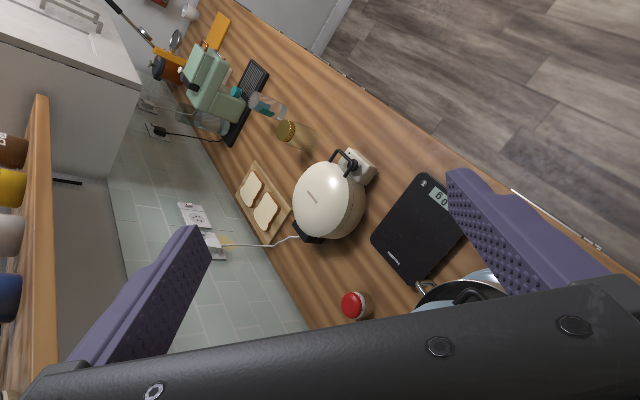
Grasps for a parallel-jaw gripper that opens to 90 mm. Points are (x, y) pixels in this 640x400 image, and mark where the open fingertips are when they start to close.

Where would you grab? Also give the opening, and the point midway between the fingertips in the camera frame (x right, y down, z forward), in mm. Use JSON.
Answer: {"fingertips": [[355, 287], [359, 322]], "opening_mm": 82, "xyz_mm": [91, 255, 824]}

